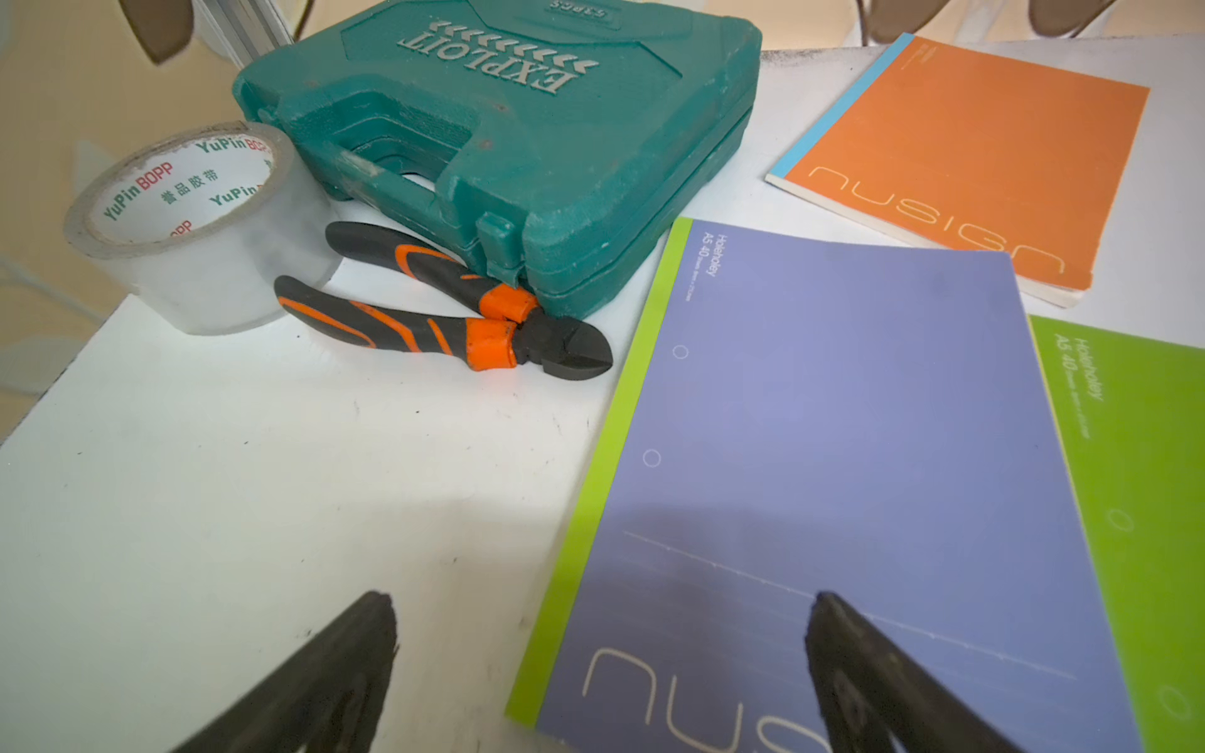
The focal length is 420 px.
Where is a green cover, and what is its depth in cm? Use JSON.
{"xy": [529, 688], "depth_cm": 12.1}
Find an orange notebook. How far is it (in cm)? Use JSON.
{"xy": [968, 150], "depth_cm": 24.4}
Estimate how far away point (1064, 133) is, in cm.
24.9
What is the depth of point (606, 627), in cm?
12.9
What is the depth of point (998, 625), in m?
0.12
